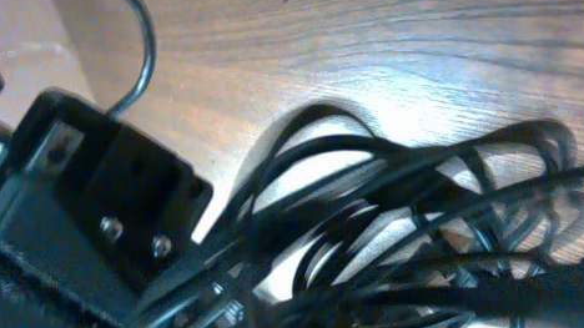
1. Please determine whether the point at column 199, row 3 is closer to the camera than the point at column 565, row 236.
No.
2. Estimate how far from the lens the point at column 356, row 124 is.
243 millimetres.
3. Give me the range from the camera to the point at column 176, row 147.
534 millimetres.
